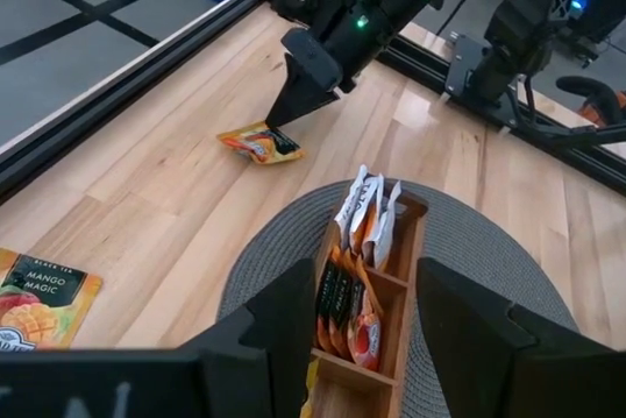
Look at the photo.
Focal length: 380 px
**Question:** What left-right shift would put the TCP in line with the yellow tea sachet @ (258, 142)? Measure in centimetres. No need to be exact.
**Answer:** left 9 centimetres

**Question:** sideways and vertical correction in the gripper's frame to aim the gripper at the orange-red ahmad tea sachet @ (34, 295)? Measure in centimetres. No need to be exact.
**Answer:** left 21 centimetres; down 8 centimetres

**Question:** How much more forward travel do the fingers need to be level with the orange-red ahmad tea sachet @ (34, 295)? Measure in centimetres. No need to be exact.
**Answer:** 12 centimetres

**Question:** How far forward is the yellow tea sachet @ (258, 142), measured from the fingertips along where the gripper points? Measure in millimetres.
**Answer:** 288 millimetres

